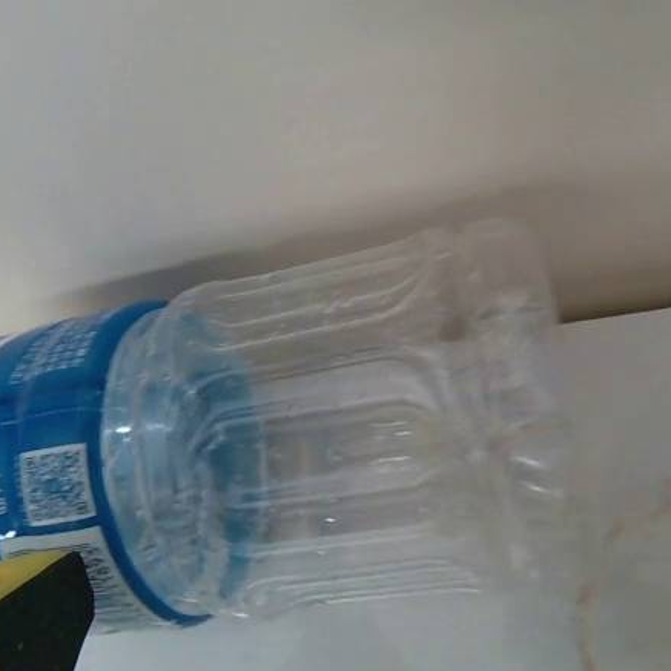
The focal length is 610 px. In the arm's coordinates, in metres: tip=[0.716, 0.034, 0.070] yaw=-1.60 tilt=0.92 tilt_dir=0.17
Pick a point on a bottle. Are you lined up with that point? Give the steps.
Bottle: pixel (340, 429)
Going straight down, the gripper lands at: (430, 601)
Error right in the picture ≈ -0.021 m
Error up in the picture ≈ 0.040 m
Picture right, in the arm's axes = (cos(yaw), sin(yaw)) = (cos(-1.60), sin(-1.60)) = (-0.029, -1.000)
Picture up, in the arm's axes = (-sin(yaw), cos(yaw)) = (1.000, -0.029)
Move = error right * picture right + error up * picture up = -0.021 * (-0.029, -1.000) + 0.040 * (1.000, -0.029) = (0.041, 0.020) m
Goal = tip + move = (0.716, 0.034) + (0.041, 0.020) = (0.757, 0.054) m
Length of the move = sqrt(0.041^2 + 0.020^2) = 0.046 m
Lined up (within 0.02 m)? 0.046 >= 0.02, so no
